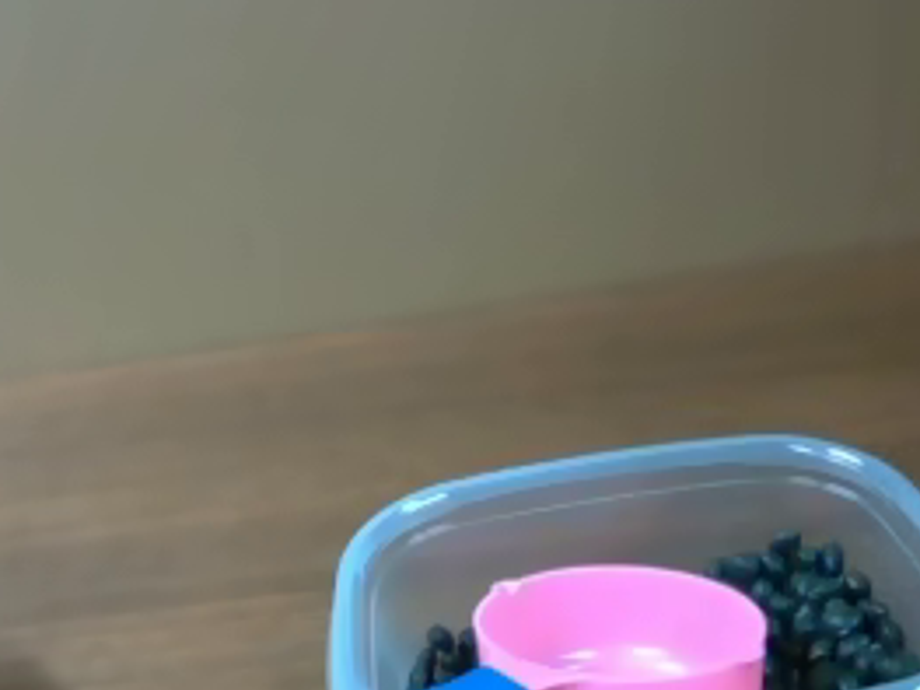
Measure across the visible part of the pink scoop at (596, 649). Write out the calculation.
Actual span ≈ 7.3 cm
Edges: (481, 661), (763, 633)
Span in pixels = √((763 - 481)² + (661 - 633)²) = 283 px
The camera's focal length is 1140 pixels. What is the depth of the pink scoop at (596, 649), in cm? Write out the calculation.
Depth = focal length · actual span / span in pixels = 1140 · 7.3 / 283 = 29.4 cm
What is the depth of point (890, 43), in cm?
58.7
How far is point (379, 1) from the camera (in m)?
0.569
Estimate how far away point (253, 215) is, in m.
0.614
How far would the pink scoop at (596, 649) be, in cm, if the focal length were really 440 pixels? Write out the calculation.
Depth = focal length · actual span / span in pixels = 440 · 7.3 / 283 = 11.3 cm
